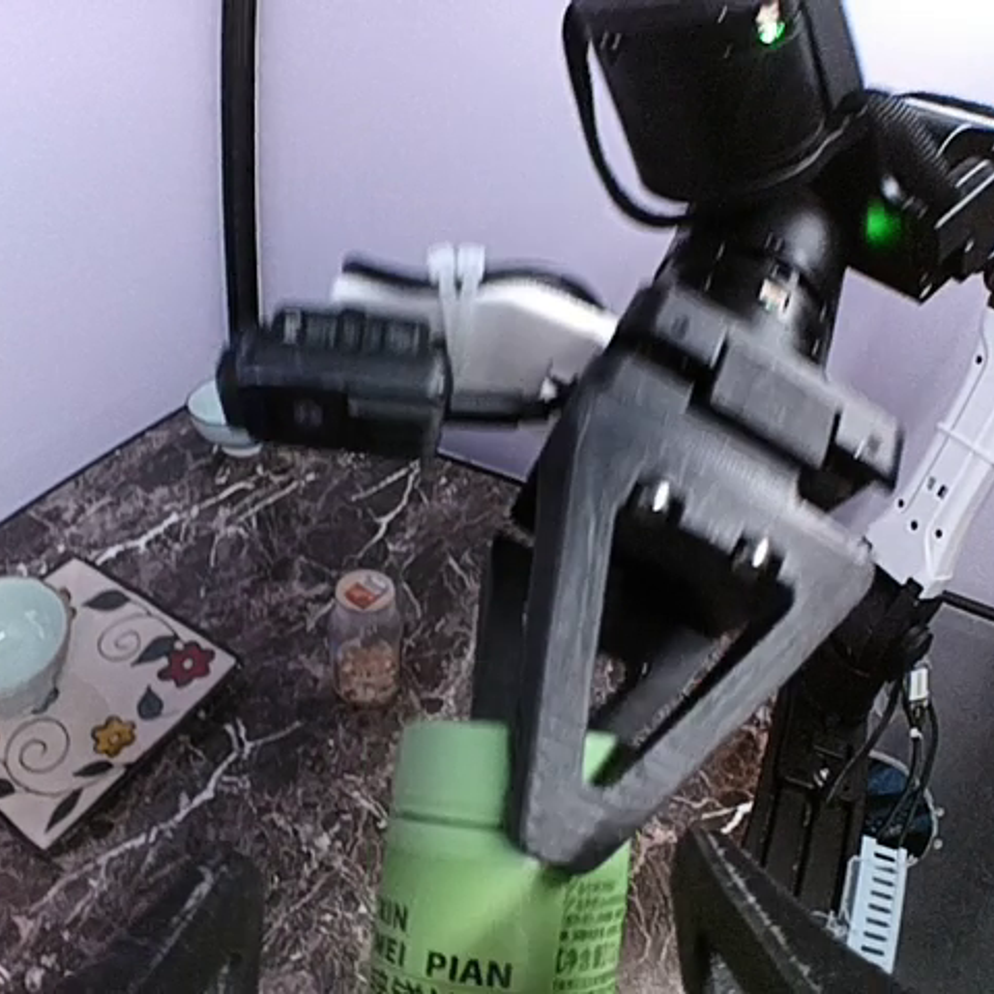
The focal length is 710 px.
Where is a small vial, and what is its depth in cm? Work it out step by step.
Location: (367, 616)
Opposite edges: (330, 637), (400, 637)
Span in the image = 400 - 330 = 70 px
Real span ~ 4.7 cm
Depth = focal length * real span / span in the image = 710 * 4.7 / 70 = 47.7 cm
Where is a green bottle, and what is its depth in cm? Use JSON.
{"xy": [477, 916], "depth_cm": 10.9}
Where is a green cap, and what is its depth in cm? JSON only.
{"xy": [454, 765], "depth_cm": 12.3}
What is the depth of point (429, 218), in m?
0.71
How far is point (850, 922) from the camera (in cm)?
35.1
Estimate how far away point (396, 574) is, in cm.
60.9
